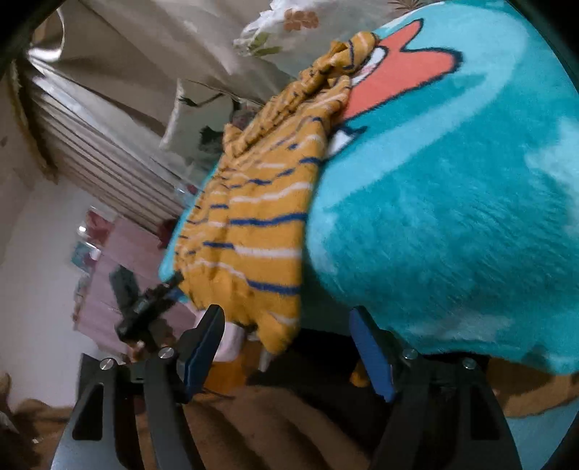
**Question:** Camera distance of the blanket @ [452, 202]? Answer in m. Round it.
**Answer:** Close to 0.08 m.

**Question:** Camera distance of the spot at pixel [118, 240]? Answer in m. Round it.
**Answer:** Close to 1.75 m.

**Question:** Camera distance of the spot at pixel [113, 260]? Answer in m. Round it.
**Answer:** Close to 1.68 m.

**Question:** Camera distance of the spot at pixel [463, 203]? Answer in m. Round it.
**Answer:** Close to 0.07 m.

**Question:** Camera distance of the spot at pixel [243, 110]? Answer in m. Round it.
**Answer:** Close to 0.60 m.

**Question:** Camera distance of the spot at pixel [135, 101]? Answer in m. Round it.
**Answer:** Close to 0.66 m.

